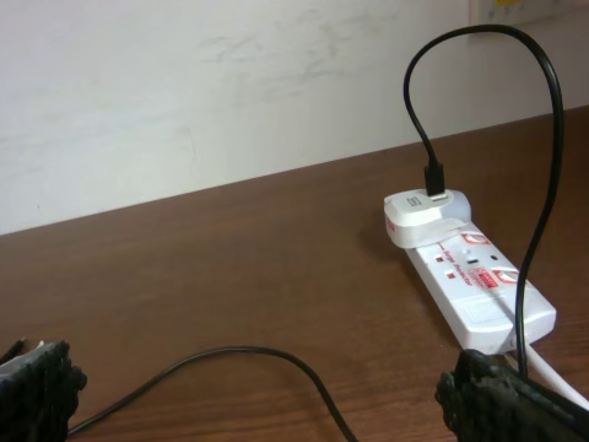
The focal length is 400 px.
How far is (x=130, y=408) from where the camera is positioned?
0.29 m

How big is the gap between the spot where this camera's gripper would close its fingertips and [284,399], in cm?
20.7

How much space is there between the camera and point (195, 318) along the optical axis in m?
0.37

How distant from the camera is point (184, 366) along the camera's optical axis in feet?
1.05

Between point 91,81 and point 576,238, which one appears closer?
point 576,238

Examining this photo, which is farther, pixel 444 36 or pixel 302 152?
pixel 302 152

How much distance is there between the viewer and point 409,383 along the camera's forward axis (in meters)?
0.28

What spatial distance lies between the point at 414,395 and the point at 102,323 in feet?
0.96

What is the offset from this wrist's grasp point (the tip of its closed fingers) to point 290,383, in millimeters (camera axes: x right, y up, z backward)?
(4, -84, -196)

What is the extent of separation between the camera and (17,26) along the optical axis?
0.49 meters

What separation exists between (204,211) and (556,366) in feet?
1.41

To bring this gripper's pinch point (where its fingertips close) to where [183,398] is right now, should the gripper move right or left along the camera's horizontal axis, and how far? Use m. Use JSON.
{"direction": "left", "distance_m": 0.077}

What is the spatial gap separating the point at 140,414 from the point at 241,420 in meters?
0.08

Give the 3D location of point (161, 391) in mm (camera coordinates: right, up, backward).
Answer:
(-104, -132, -302)

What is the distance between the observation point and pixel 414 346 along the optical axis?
30.2 centimetres

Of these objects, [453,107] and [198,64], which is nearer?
[198,64]

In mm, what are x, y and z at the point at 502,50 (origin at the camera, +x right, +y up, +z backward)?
(295, 243, -586)

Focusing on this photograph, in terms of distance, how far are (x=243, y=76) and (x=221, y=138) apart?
0.310ft

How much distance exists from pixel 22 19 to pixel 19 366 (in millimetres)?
584

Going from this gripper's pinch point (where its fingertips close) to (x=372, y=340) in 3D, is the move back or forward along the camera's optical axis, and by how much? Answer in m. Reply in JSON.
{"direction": "forward", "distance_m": 0.218}

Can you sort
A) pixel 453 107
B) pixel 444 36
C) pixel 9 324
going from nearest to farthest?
1. pixel 444 36
2. pixel 9 324
3. pixel 453 107

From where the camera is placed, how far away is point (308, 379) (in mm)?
291

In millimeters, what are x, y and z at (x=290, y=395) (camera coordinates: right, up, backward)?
(-4, -123, -281)

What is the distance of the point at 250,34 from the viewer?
0.53 metres

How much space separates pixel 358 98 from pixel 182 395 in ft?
1.52

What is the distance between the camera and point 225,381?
0.30 metres

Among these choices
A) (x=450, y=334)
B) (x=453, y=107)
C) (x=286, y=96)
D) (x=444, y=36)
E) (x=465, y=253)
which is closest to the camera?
(x=444, y=36)
